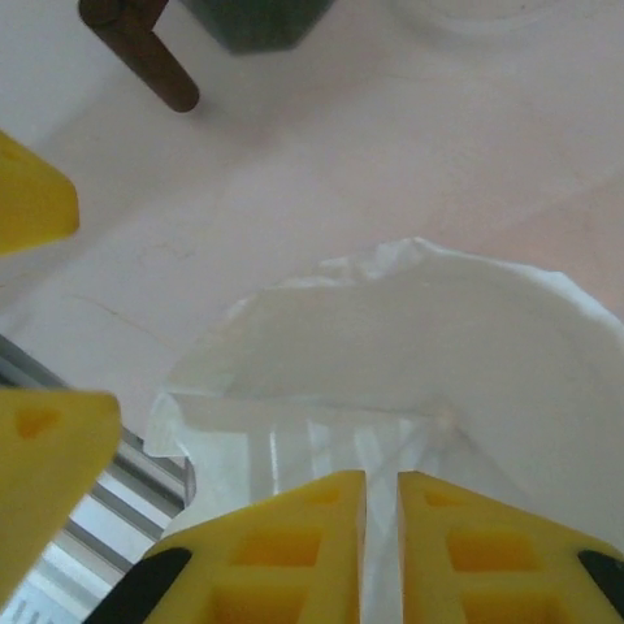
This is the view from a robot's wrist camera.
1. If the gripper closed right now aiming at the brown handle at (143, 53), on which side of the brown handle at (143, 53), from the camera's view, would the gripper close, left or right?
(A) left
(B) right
B
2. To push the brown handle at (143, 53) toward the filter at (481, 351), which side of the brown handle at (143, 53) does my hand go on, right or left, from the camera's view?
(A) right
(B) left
B
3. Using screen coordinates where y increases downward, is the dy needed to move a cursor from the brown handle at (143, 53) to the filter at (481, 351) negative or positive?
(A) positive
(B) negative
A
